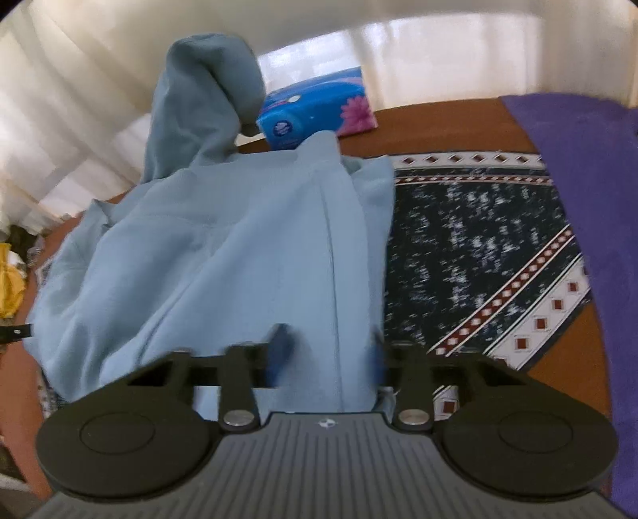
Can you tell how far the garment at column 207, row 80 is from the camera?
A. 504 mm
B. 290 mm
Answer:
B.
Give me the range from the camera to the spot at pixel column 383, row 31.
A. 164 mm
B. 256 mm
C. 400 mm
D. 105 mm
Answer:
B.
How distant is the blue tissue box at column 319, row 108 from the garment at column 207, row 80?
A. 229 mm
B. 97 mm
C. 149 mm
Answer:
C.
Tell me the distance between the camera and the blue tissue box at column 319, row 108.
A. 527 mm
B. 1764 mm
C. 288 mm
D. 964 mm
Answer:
C.
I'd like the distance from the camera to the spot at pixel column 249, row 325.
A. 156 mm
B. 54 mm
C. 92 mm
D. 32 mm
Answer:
A.
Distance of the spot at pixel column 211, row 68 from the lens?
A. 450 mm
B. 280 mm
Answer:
B.
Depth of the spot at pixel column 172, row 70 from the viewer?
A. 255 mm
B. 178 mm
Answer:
A.
